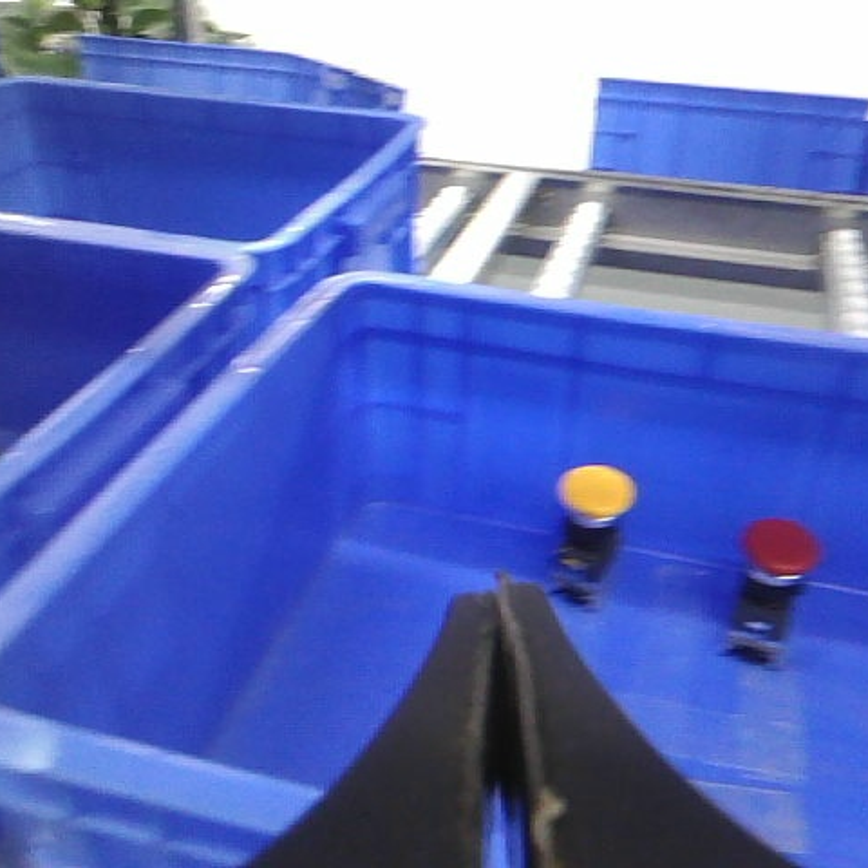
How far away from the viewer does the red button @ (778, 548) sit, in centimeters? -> Depth: 45.4 cm.
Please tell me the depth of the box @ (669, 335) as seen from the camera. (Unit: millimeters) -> The depth is 474 mm.
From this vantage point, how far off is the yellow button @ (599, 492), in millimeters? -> Around 485 mm.
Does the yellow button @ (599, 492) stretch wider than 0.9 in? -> Yep.
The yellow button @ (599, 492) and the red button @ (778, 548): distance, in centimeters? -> Just about 9.5 cm.
